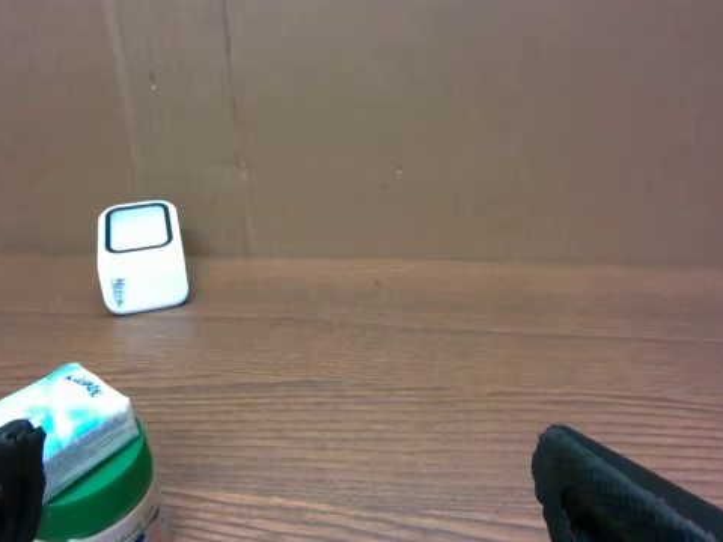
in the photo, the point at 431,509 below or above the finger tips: Below.
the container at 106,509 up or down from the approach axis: Down.
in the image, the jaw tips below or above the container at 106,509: Above.
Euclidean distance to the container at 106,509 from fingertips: 7 in.
